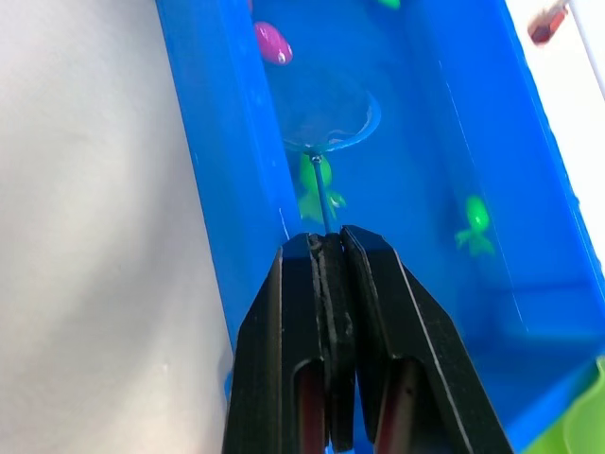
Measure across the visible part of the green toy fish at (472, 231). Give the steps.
True size ~ 3.7 cm
Edges: (467, 198), (476, 254)
Apparent size = sqrt((476 - 467)**2 + (254 - 198)**2) = 57 px
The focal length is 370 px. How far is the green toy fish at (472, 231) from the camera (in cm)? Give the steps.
Depth = focal length * true size / apparent size = 370 * 3.7 / 57 = 24.0 cm
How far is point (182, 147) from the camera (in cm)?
17.5
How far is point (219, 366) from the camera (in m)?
0.156
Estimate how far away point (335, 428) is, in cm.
6.5
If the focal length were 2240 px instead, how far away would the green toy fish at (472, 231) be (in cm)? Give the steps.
Depth = focal length * true size / apparent size = 2240 * 3.7 / 57 = 145.4 cm
